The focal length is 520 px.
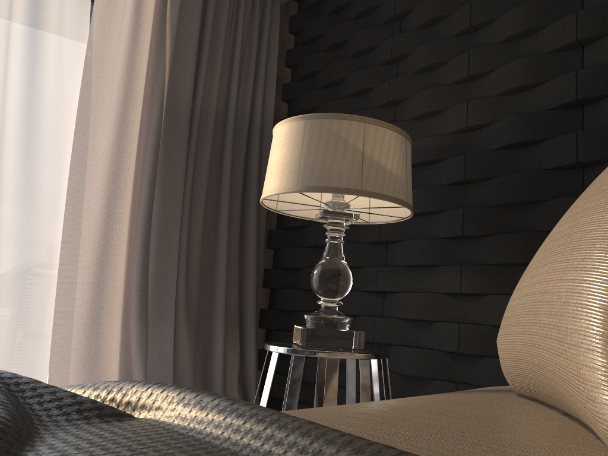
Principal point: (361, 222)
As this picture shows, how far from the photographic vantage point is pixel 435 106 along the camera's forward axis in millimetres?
2011

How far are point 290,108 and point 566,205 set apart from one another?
1.68 meters

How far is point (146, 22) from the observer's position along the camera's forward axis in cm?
228

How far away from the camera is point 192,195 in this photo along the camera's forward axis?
244 centimetres

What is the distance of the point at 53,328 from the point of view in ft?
6.43

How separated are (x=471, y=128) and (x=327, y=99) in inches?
36.0

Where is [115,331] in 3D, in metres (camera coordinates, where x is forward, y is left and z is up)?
(2.05, 0.96, -0.42)

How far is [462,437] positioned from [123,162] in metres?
2.08

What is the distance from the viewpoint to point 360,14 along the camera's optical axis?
247 centimetres

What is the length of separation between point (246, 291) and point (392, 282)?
0.88 meters

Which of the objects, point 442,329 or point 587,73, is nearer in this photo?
point 587,73

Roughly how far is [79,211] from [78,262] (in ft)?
0.66

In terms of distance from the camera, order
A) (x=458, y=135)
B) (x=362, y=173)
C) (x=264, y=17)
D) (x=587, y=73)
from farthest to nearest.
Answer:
(x=264, y=17)
(x=458, y=135)
(x=587, y=73)
(x=362, y=173)

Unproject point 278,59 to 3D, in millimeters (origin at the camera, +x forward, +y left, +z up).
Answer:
(3065, 488, 957)

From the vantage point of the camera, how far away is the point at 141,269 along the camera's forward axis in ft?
6.92

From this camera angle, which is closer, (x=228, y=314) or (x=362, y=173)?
(x=362, y=173)

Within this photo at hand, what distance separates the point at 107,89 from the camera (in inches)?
84.7

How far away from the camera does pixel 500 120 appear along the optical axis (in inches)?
70.8

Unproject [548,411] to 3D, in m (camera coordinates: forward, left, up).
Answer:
(0.56, -0.20, -0.20)

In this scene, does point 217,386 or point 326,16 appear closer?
point 217,386

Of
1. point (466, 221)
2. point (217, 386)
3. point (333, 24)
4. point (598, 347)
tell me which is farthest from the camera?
point (333, 24)

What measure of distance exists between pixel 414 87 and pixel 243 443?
201 cm

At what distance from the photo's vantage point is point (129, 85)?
7.29 feet
